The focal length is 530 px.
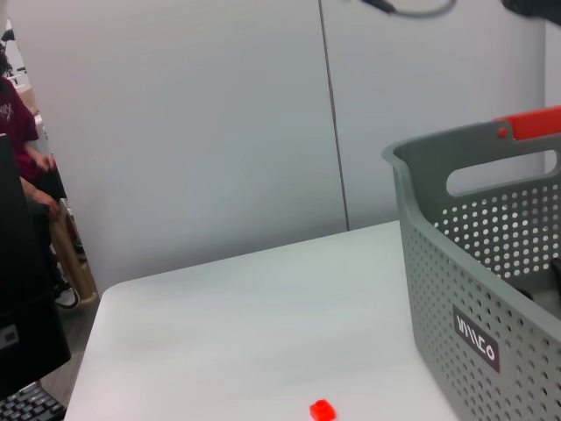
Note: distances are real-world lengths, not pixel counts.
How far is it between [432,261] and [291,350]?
0.693 ft

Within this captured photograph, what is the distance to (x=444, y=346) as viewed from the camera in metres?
0.395

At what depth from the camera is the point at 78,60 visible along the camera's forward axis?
0.699 metres

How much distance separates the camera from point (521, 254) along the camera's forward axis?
1.716 ft

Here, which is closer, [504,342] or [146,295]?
[504,342]

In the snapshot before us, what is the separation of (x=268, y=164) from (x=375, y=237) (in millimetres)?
189

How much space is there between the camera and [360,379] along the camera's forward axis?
0.476 metres

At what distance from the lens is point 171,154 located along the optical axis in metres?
0.758

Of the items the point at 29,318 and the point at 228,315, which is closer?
the point at 228,315

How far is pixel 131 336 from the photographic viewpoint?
2.018 ft

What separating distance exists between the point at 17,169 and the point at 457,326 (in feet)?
1.874

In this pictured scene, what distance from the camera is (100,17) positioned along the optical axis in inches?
26.99

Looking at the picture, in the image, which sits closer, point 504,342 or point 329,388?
point 504,342

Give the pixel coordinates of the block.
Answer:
[322,409]

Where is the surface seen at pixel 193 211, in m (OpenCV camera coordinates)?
(-0.138, -0.004, 0.791)

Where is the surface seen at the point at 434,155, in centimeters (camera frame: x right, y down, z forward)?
(13.1, -5.1, 46.8)

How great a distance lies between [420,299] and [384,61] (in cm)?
43.2

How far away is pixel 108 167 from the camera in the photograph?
752 mm
